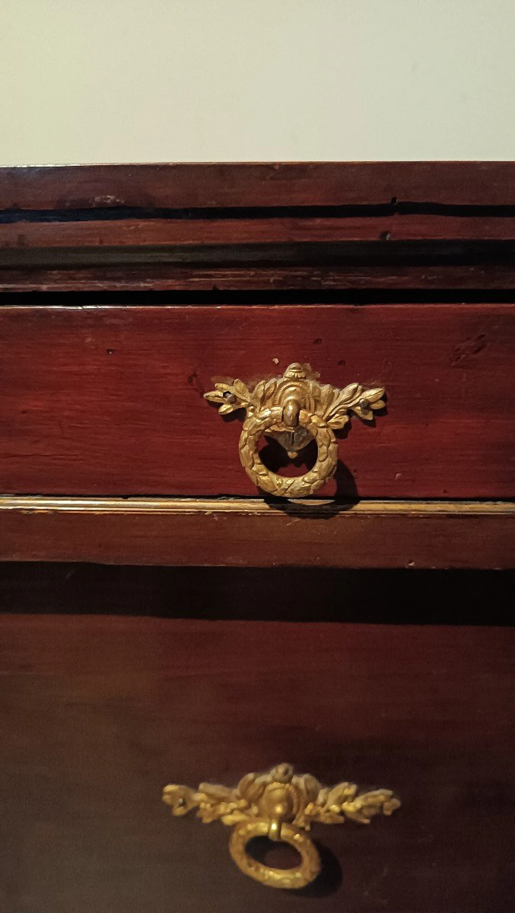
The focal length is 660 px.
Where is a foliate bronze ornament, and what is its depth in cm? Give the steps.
Position in the image: (279, 815)
Endpoints: (172, 813), (391, 813)
Size in the image = 391 - 172 = 219 px
Real size ≈ 11.8 cm
Distance = focal length · real size / size in the image = 660 · 11.8 / 219 = 35.6 cm
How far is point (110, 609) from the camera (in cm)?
33.5
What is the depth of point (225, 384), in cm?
29.0
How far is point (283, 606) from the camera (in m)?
0.33
